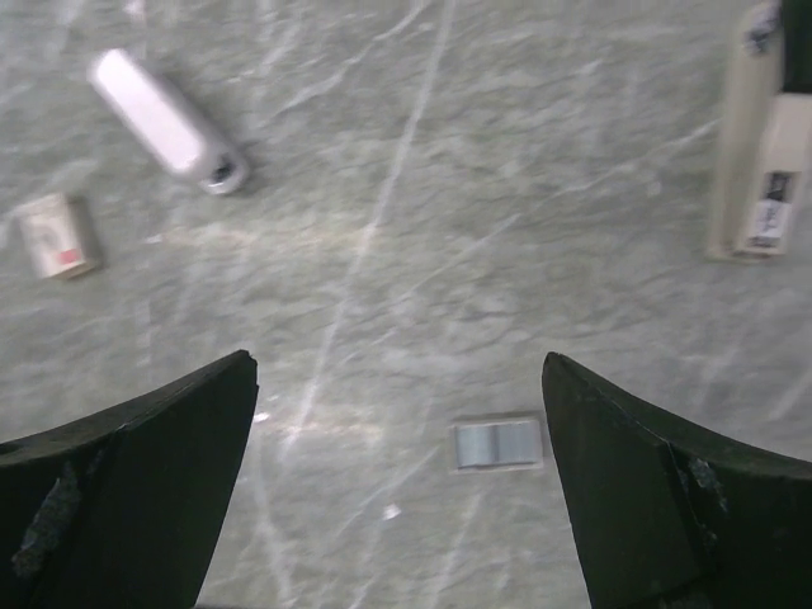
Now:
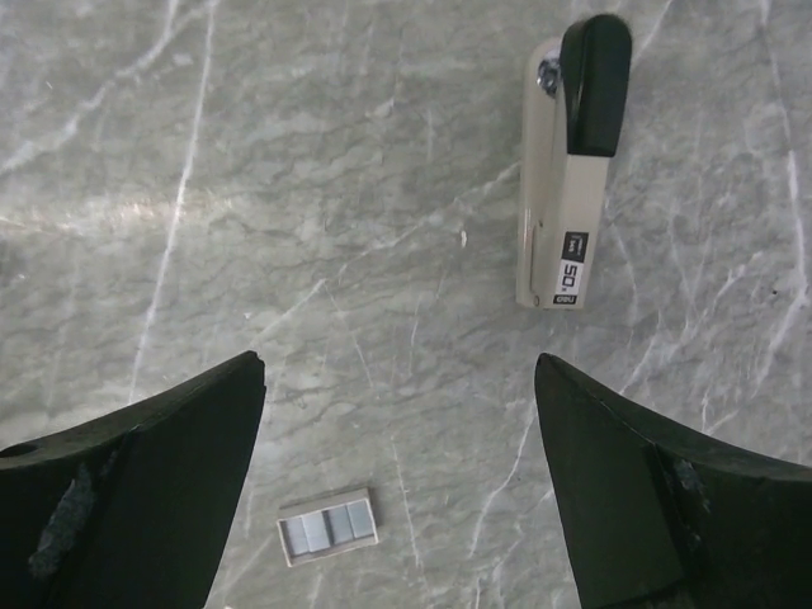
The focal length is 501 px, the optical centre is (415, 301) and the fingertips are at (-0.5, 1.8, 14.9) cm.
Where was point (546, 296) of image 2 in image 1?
[740, 240]
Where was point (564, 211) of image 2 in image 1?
[768, 151]
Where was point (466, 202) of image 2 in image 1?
[660, 154]
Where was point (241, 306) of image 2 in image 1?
[445, 230]
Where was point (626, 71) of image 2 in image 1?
out of view
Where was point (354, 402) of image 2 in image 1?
[532, 331]
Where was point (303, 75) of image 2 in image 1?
[523, 38]
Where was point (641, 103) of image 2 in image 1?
out of view
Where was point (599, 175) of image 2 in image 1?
out of view
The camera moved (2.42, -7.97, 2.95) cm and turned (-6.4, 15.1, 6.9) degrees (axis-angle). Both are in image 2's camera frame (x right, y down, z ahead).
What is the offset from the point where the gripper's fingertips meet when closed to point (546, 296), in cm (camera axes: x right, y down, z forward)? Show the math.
Match in image 1: (740, 240)
Lens distortion: small
With the camera's turn undone = (740, 240) rotated by (6.4, -15.1, -6.9) degrees = (570, 165)
Shift in y = 165 - 296 = -131 px
Pixels from centre = 165 - 301 = -136 px
Depth = (focal length * move down - pixels from centre * move ahead) / shift = (501 * (-7.97) - (-136) * 2.95) / (-131) = (-3992.97 - (-401.2)) / (-131) = -3591.77 / (-131) = 27.4 cm
Right of the camera = (x - centre x) * depth / focal length = (546 - 415) * 27.4 / 501 = 7.2 cm
Down from the camera = (y - centre y) * depth / focal length = (296 - 301) * 27.4 / 501 = -0.3 cm
From the fingertips = (right, down, depth) - fingertips = (7.2, -0.3, 27.4) - (-0.5, 1.8, 14.9) = (7.7, -2.1, 12.5) cm
Would the fingertips close on that exact spot? no
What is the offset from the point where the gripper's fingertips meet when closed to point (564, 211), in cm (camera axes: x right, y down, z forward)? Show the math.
Match in image 1: (768, 151)
Lens distortion: small
With the camera's turn undone = (768, 151) rotated by (6.4, -15.1, -6.9) degrees = (587, 81)
Shift in y = 81 - 211 = -130 px
Pixels from centre = 81 - 301 = -220 px
Depth = (focal length * move down - pixels from centre * move ahead) / shift = (501 * (-7.97) - (-220) * 2.95) / (-130) = (-3992.97 - (-649)) / (-130) = -3343.97 / (-130) = 25.7 cm
Right of the camera = (x - centre x) * depth / focal length = (564 - 415) * 25.7 / 501 = 7.6 cm
Down from the camera = (y - centre y) * depth / focal length = (211 - 301) * 25.7 / 501 = -4.6 cm
From the fingertips = (right, down, depth) - fingertips = (7.6, -4.6, 25.7) - (-0.5, 1.8, 14.9) = (8.1, -6.4, 10.8) cm
Would the fingertips close on that exact spot? no
